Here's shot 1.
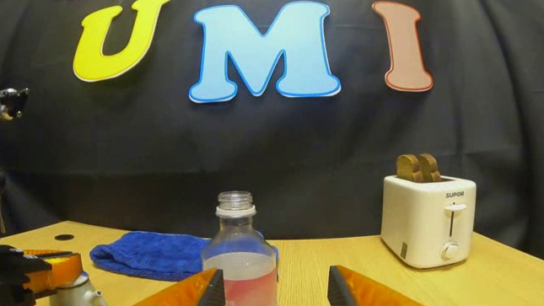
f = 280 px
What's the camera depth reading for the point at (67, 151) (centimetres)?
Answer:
63.5 cm.
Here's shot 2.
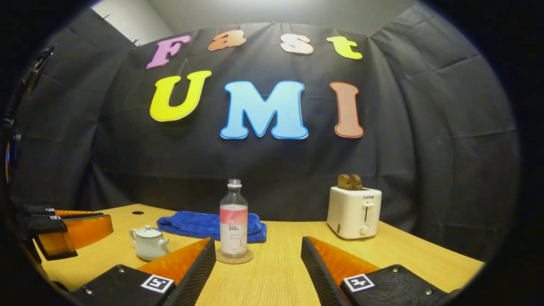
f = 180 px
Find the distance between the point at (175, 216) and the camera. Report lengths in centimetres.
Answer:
50.2 cm.
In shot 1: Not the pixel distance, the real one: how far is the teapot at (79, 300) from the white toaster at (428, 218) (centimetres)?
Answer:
47.5 cm.
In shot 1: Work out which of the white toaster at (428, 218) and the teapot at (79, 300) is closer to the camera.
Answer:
The teapot.
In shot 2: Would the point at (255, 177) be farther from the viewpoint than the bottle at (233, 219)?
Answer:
Yep.
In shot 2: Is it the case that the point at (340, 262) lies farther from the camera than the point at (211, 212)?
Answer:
Nope.
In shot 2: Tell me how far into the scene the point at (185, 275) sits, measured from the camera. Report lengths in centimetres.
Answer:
6.7 cm.
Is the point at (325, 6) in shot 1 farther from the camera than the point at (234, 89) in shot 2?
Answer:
Nope.
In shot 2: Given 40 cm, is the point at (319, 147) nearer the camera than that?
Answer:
Nope.
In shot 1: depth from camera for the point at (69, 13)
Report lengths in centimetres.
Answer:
66.4 cm.
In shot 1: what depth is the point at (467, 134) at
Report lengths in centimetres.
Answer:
55.2 cm.
